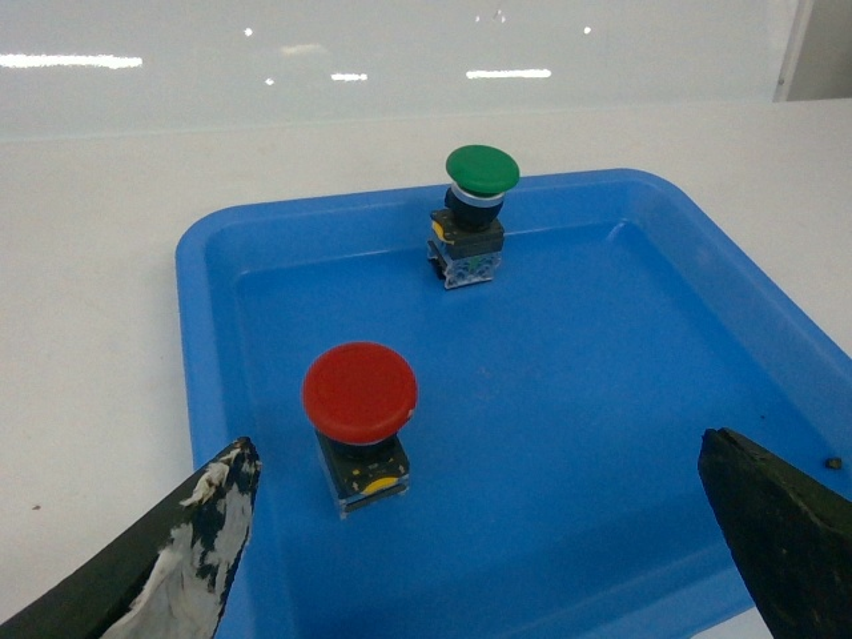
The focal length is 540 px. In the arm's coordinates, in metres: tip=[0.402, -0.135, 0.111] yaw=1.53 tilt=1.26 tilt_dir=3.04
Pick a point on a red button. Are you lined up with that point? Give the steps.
Red button: at (358, 394)
Spot straight below the gripper: (407, 628)
Offset right in the picture ≈ -0.025 m
Offset up in the picture ≈ 0.052 m
Picture right, in the arm's axes = (cos(yaw), sin(yaw)) = (cos(1.53), sin(1.53)) = (0.041, 0.999)
Picture up, in the arm's axes = (-sin(yaw), cos(yaw)) = (-0.999, 0.041)
Move = offset right * picture right + offset up * picture up = -0.025 * (0.041, 0.999) + 0.052 * (-0.999, 0.041) = (-0.053, -0.023) m
Target = tip + move = (0.402, -0.135) + (-0.053, -0.023) = (0.349, -0.158) m
Length of the move = sqrt((-0.053)^2 + (-0.023)^2) = 0.058 m
Lined up (within 0.02 m)? 0.058 >= 0.02, so no
